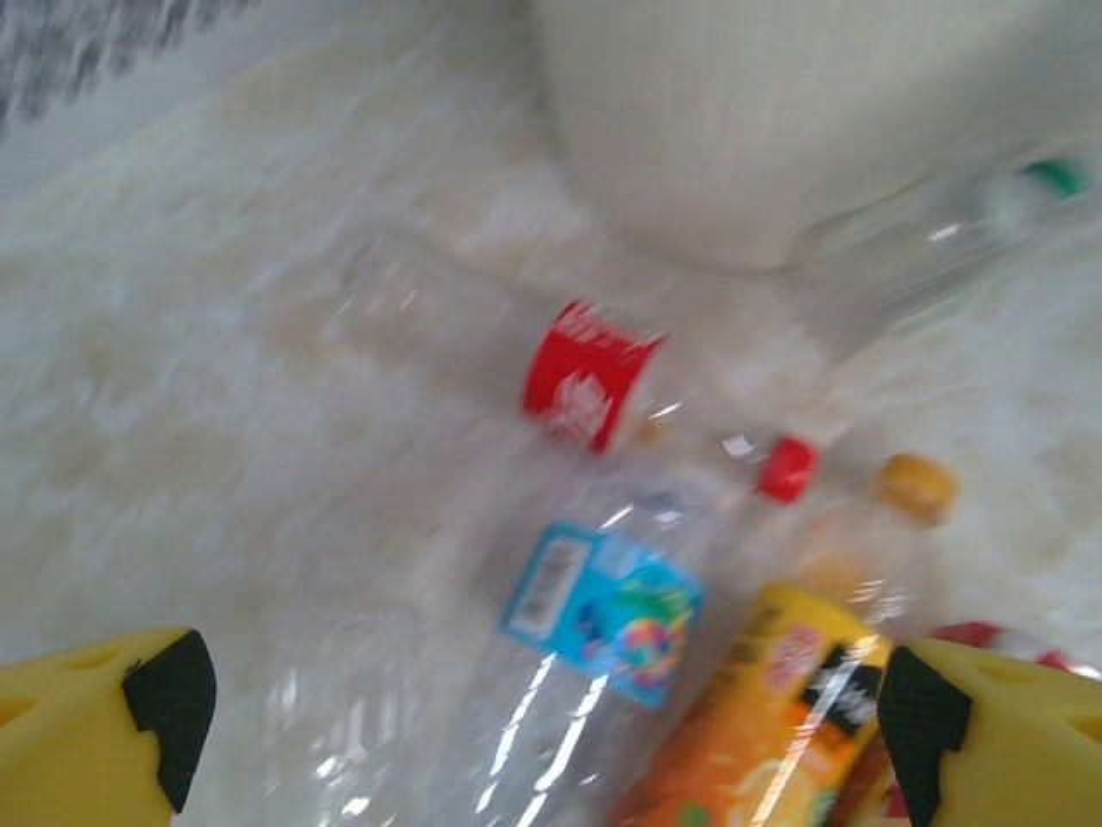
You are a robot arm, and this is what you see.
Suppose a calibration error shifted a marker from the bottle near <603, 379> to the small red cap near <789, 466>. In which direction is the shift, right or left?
right
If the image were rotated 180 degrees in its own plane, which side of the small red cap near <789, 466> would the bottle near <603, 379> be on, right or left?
right
